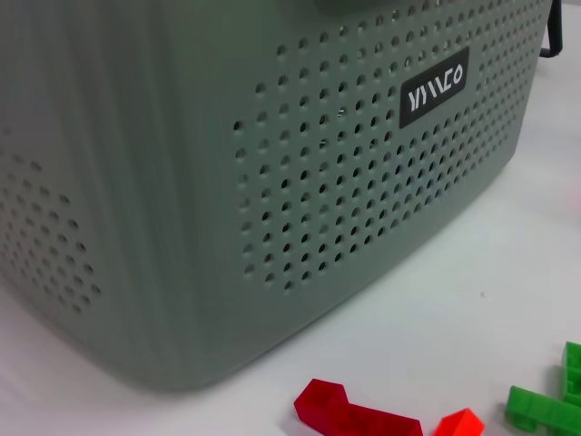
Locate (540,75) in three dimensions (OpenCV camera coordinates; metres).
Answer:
(0.266, -0.152, 0.579)

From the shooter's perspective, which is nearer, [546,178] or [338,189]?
[338,189]

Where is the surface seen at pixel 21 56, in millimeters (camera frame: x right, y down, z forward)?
(-76, -48, 162)

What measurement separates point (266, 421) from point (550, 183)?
27.3cm

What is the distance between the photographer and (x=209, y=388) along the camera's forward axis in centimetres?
24.7

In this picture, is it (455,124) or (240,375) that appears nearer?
(240,375)

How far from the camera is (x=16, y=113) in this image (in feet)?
0.59

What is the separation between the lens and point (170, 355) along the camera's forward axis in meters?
0.22

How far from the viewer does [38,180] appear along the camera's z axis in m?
0.19

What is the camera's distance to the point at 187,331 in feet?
0.70

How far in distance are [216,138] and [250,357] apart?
0.357 feet

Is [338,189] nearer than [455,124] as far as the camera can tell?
Yes

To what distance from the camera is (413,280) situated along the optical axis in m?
0.31

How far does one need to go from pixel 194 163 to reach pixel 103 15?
0.05 meters

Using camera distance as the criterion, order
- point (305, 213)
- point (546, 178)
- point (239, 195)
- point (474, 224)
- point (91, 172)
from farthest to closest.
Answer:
point (546, 178)
point (474, 224)
point (305, 213)
point (239, 195)
point (91, 172)

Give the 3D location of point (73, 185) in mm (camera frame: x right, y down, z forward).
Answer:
(-70, -12, 183)

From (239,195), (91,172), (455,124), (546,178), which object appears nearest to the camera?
(91,172)

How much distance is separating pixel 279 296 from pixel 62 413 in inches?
4.16

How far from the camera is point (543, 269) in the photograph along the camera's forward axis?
311 mm

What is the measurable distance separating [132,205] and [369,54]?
0.11 meters

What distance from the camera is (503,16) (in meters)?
0.29

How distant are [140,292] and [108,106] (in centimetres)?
7.2

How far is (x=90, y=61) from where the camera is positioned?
15.3cm
